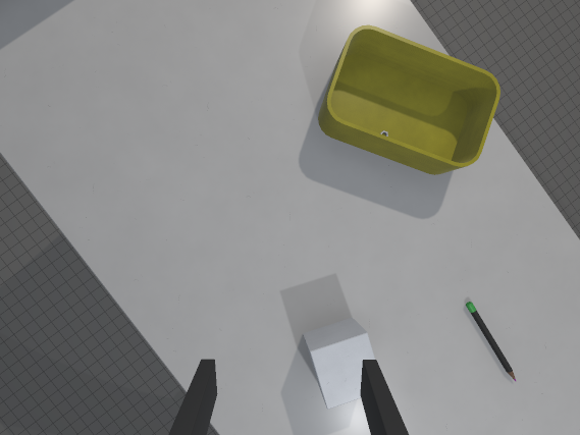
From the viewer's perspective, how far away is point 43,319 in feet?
3.97

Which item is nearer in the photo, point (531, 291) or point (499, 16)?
point (531, 291)

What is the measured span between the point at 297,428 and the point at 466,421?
0.23 meters

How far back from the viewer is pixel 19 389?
1196mm

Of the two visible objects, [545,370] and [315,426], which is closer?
[315,426]

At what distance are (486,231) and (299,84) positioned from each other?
320mm

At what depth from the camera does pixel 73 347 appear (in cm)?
121.5

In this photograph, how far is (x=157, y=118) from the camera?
437 millimetres

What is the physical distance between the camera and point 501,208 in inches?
18.58

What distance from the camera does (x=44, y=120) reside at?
0.43m

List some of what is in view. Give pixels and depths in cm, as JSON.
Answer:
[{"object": "bin", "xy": [409, 102], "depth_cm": 46.2}, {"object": "box", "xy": [338, 360], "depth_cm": 38.0}, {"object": "pencil", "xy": [489, 338], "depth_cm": 45.6}]

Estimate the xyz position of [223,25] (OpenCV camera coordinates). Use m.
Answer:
(-0.085, -0.246, 0.448)

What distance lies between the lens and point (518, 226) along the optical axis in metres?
0.47

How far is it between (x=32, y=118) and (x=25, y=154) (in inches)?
1.76

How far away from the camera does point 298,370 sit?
44.3 cm

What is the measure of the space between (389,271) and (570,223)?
135.6 cm

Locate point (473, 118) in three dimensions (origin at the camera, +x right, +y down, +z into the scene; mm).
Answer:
(234, -126, 445)

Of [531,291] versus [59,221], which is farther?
[531,291]
